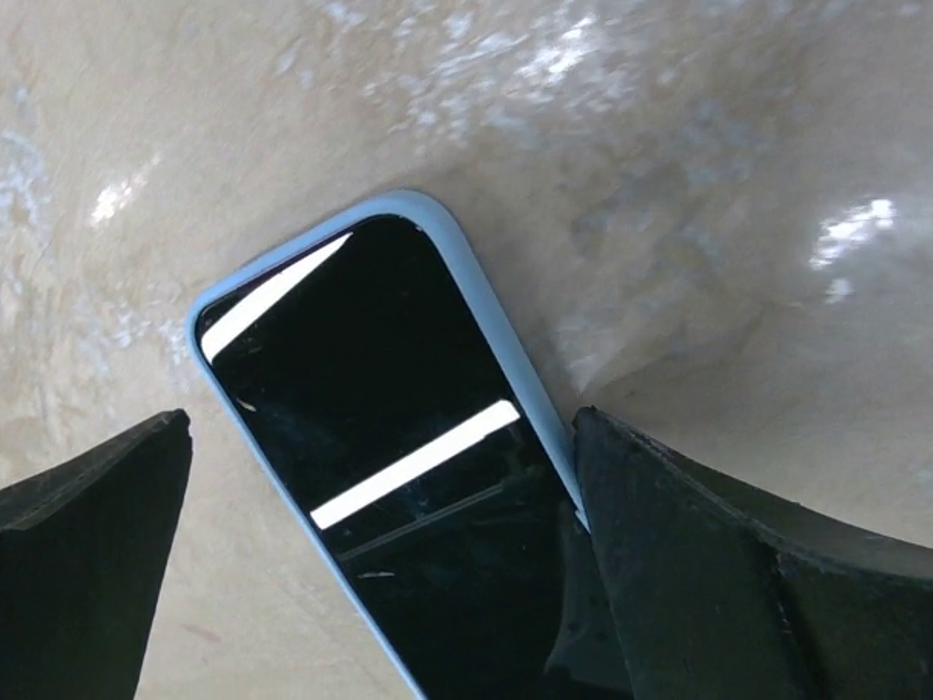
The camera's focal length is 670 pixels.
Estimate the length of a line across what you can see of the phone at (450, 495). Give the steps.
True size: about 12.1 cm
Opposite edges: (296, 240), (547, 657)
Size in the image = sqrt((547 - 296)^2 + (657 - 240)^2) = 487 px
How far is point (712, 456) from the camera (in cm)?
14.7
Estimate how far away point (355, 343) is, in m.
0.149
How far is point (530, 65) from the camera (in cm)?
12.7
